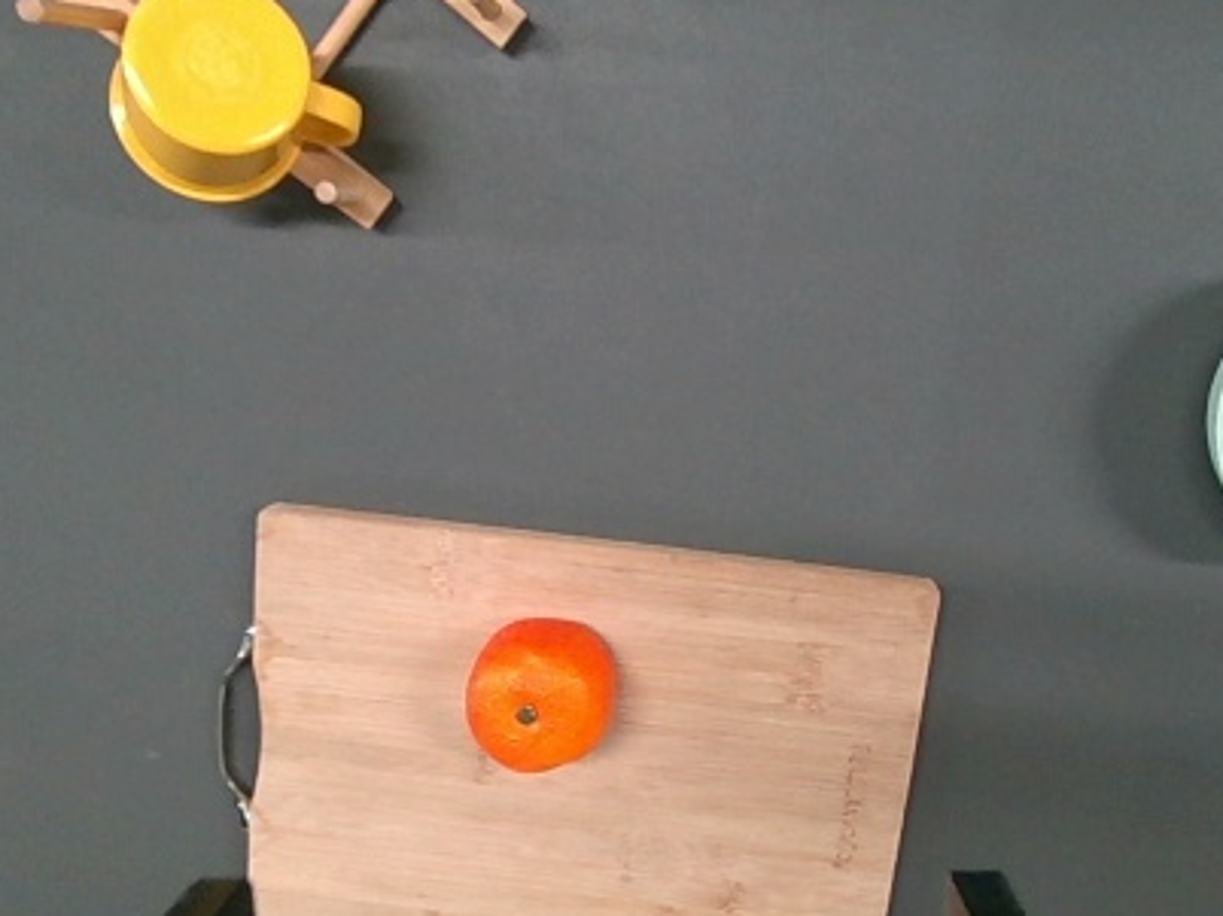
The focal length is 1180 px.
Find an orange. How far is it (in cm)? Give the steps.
Location: (540, 698)
Opposite edges: (541, 619), (541, 771)
Size in the image = 771 − 619 = 152 px
Actual size ≈ 6.9 cm
Distance = focal length × actual size ÷ size in the image = 1180 × 6.9 ÷ 152 = 53.6 cm
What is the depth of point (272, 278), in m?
0.555
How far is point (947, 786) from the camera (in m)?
0.599
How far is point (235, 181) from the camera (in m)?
0.485
